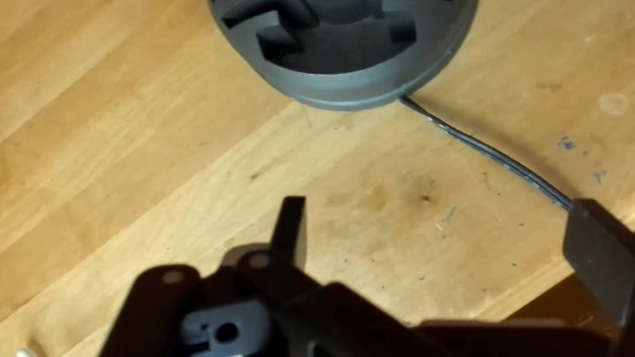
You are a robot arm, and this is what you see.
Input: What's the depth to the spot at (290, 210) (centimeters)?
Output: 14.7 centimeters.
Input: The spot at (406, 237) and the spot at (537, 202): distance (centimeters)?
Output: 8.3 centimeters.
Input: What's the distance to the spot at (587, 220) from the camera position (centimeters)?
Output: 14.2 centimeters.
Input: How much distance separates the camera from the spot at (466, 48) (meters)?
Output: 0.303 meters.
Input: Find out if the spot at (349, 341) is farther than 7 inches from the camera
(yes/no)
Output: No.
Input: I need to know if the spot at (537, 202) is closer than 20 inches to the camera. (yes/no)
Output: Yes.
